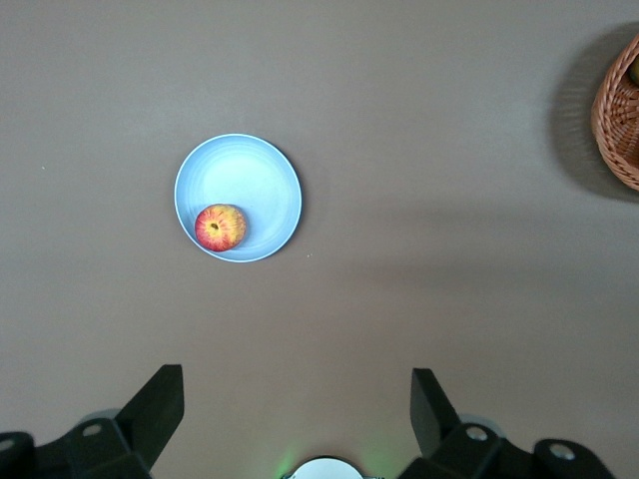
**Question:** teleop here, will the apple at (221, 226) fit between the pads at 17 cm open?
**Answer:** yes

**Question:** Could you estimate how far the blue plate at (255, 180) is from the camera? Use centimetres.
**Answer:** 61.1 cm

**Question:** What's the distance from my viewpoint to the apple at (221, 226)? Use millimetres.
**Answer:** 574 mm

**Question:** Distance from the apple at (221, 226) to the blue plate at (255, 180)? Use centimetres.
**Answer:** 9.4 cm

